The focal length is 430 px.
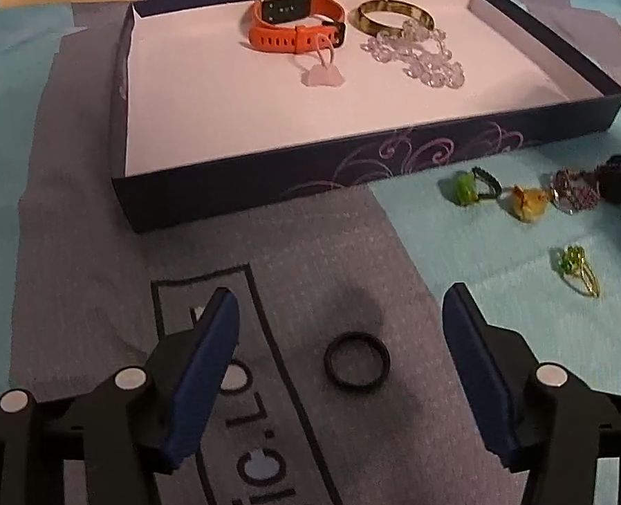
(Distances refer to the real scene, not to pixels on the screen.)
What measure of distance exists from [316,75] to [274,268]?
0.416ft

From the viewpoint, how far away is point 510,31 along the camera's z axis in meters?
0.286

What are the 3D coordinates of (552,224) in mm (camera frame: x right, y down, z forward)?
(117, -10, 182)

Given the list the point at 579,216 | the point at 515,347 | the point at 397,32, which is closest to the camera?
the point at 515,347

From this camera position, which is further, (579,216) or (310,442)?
(579,216)

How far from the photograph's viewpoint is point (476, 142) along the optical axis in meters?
0.191

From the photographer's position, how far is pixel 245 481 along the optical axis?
0.119 m

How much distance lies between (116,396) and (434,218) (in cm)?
14.9

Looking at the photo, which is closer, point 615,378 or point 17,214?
point 615,378

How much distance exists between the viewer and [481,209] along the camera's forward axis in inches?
7.31

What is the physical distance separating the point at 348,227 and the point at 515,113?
101 mm

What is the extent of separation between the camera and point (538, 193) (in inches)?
7.15

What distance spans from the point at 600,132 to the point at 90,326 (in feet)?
1.002

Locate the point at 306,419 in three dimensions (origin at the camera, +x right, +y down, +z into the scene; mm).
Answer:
(-2, 55, 132)

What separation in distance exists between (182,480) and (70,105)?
21.4 centimetres

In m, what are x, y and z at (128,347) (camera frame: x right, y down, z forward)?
(-0.065, 0.036, 0.141)

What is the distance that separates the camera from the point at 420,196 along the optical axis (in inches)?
7.47

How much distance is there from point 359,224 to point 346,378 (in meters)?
0.068

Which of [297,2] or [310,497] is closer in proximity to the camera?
[310,497]

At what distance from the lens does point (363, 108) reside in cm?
22.3

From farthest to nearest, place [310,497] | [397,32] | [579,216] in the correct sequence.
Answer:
[397,32] > [579,216] > [310,497]

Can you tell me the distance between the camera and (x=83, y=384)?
13.1cm

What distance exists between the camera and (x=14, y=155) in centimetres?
19.4
